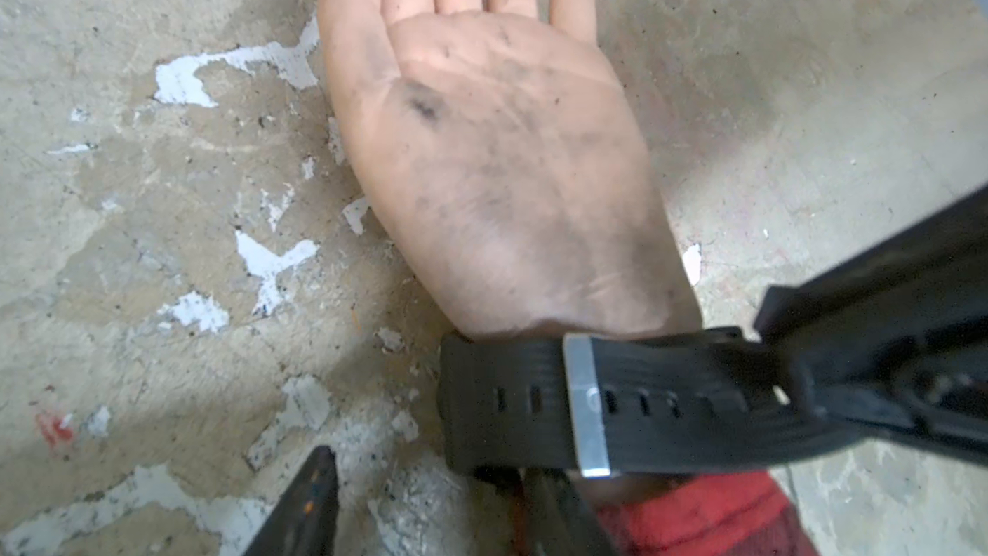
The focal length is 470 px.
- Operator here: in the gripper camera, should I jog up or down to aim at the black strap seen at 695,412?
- Up.
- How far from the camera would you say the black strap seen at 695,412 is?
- Approximately 3.5 inches.
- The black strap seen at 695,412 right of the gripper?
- Yes.
